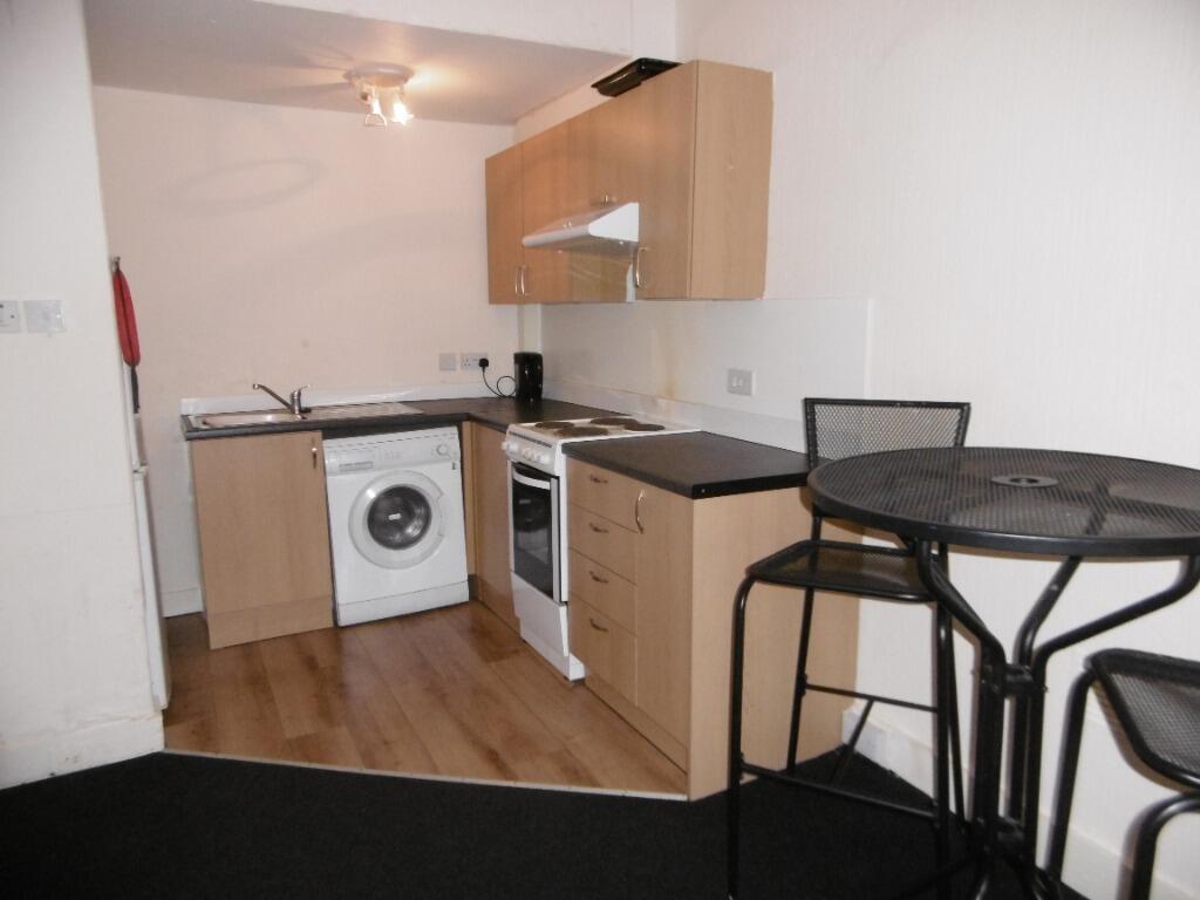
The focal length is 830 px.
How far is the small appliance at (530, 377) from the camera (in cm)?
435.3
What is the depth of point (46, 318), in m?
2.339
